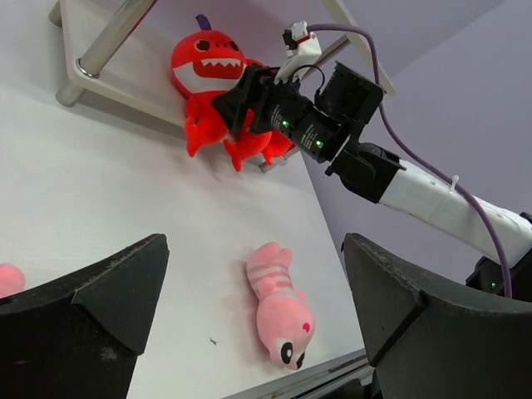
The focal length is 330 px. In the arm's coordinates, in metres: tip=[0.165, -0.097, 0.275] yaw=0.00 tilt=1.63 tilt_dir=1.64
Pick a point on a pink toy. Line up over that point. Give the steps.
Pink toy: pixel (285, 317)
Where the gripper would land: (25, 370)
Offset right in the picture ≈ 0.275 m
Offset up in the picture ≈ 0.122 m
Picture right, in the arm's axes = (cos(yaw), sin(yaw)) = (cos(0.00), sin(0.00)) = (1.000, 0.000)
Picture up, in the arm's axes = (-sin(yaw), cos(yaw)) = (0.000, 1.000)
Move = offset right × picture right + offset up × picture up = 0.275 × (1.000, 0.000) + 0.122 × (0.000, 1.000) = (0.275, 0.122) m
Goal = tip + move = (0.165, -0.097) + (0.275, 0.122) = (0.440, 0.025) m
Length of the move = √(0.275² + 0.122²) = 0.301 m
Lined up already (within 0.02 m)? 0.301 ≥ 0.02, so no
